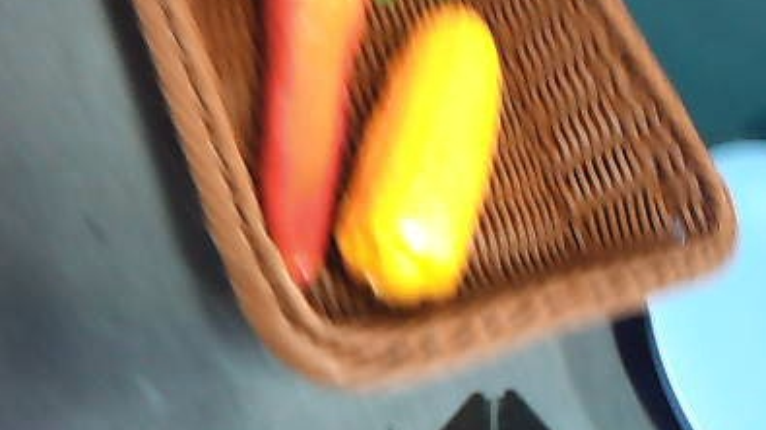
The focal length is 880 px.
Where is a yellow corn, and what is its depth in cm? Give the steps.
Position in the image: (419, 153)
Endpoints: (362, 134), (492, 175)
Size in the image = sqrt((492 - 362)**2 + (175 - 134)**2) = 136 px
Real size ~ 5.0 cm
Depth = focal length * real size / size in the image = 880 * 5.0 / 136 = 32.4 cm
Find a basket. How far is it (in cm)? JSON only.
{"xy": [627, 175], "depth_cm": 36.8}
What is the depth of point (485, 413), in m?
0.11
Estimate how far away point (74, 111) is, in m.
0.32
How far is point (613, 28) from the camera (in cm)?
37.5
